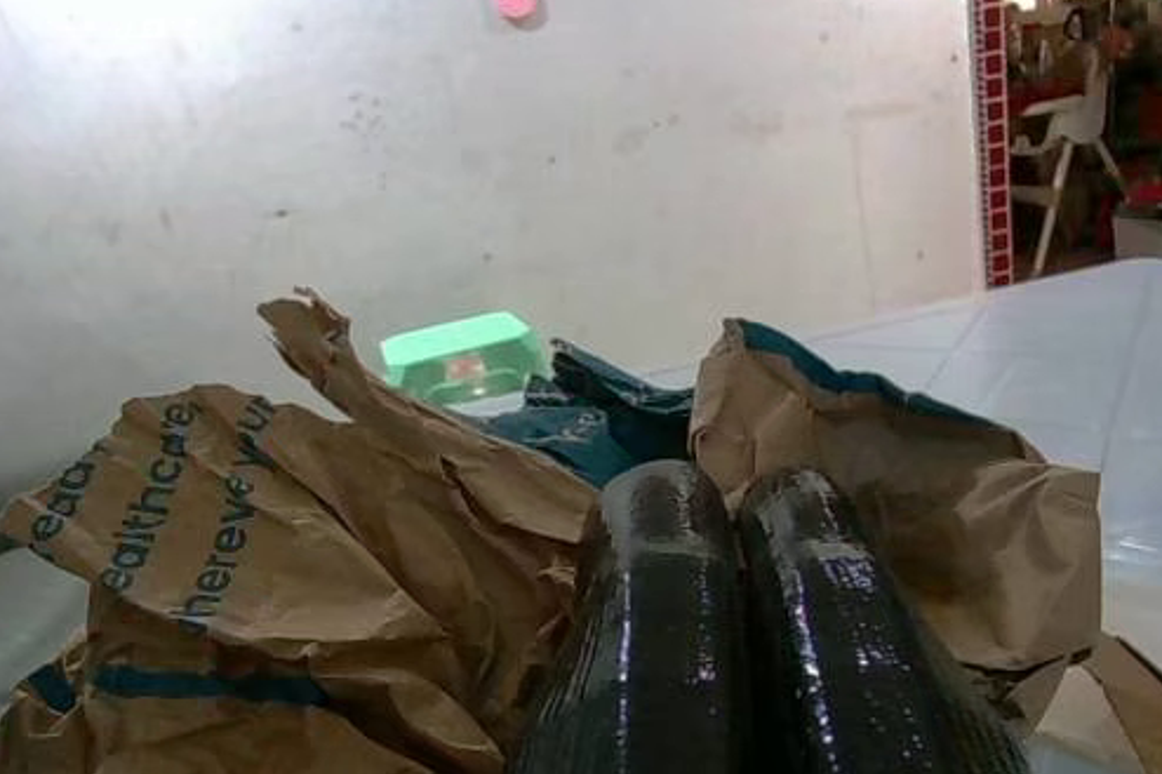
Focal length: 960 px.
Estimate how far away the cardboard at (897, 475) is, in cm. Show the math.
Real size ≈ 5.8 cm
Edges: (721, 339), (1097, 629)
Size in the image = √((1097 - 721)² + (629 - 339)²) = 475 px
Distance = focal length × real size / size in the image = 960 × 5.8 / 475 = 11.7 cm
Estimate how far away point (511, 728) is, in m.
0.096
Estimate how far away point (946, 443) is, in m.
0.130
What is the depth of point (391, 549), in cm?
10.7
